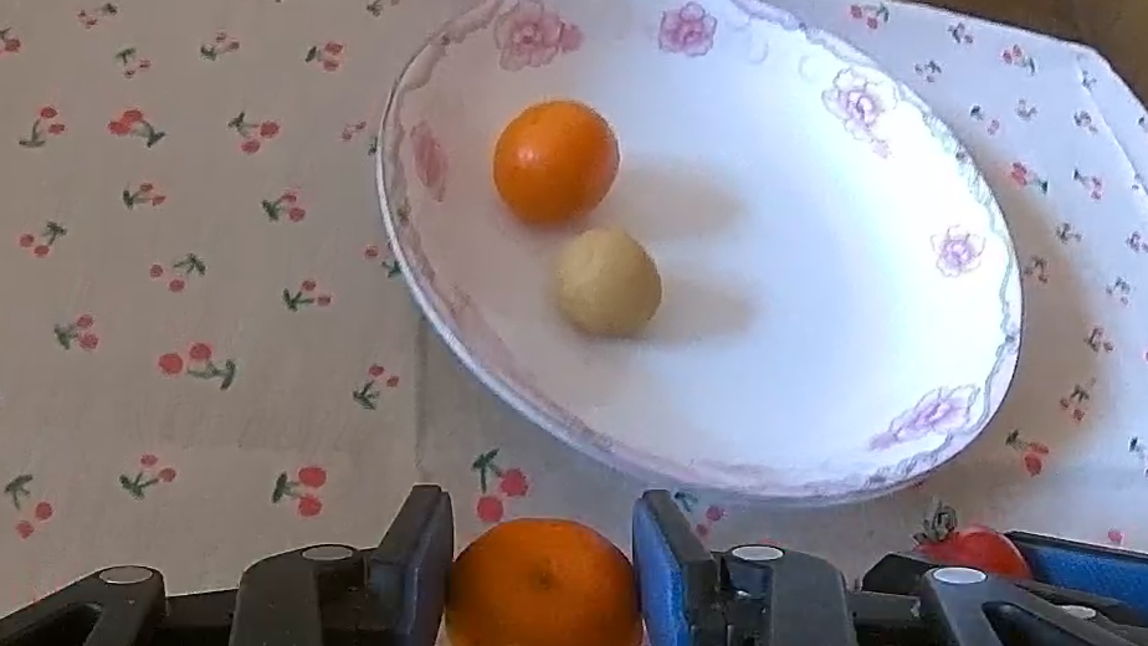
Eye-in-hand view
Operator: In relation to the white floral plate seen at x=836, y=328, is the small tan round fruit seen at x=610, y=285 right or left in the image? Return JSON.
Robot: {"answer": "left"}
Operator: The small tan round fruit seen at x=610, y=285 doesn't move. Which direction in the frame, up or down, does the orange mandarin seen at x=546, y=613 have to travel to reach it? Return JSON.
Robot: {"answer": "up"}
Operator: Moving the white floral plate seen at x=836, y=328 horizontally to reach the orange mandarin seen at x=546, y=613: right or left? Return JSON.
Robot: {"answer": "left"}
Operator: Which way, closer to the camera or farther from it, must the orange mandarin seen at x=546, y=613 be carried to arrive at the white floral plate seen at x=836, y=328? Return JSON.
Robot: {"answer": "farther"}
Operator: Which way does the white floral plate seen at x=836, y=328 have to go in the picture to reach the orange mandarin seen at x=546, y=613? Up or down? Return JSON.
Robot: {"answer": "down"}
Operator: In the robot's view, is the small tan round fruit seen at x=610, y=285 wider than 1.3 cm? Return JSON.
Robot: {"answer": true}
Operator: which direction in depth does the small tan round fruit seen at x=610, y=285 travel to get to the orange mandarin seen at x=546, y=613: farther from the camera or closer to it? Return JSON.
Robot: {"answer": "closer"}
